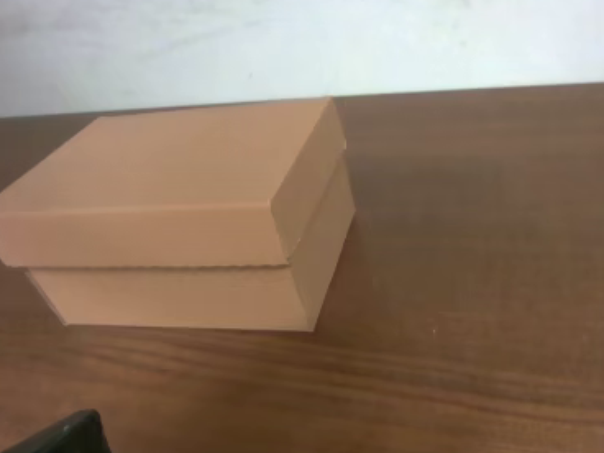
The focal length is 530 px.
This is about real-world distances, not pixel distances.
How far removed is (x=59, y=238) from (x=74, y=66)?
513 millimetres

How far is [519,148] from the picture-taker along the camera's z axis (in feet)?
1.516

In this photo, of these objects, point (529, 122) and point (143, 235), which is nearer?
point (143, 235)

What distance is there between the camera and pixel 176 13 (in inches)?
26.20

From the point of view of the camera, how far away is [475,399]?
0.883 ft

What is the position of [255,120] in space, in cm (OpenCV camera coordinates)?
(-3.0, -7.2, 37.3)

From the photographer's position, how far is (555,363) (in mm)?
274

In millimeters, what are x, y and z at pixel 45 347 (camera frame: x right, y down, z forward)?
(-177, 85, 392)

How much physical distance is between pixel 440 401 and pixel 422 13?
0.432m

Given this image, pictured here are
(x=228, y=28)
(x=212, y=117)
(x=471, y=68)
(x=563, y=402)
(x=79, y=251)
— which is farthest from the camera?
(x=228, y=28)

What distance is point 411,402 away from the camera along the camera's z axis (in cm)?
27.8

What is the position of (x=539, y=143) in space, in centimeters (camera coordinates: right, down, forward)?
(21.5, -7.5, 46.2)

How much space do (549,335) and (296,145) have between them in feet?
0.613

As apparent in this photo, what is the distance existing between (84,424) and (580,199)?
1.265ft

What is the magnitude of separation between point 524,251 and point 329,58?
370mm

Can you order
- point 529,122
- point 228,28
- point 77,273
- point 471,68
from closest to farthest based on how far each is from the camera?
point 77,273
point 529,122
point 471,68
point 228,28

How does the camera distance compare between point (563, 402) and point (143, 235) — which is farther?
point (143, 235)

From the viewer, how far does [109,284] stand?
1.191 ft

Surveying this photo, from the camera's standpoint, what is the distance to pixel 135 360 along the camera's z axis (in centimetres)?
36.0

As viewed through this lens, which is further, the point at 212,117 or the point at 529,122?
the point at 529,122

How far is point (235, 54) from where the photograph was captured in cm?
67.0

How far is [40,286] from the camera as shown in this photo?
0.386 metres

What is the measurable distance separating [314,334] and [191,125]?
17.1cm
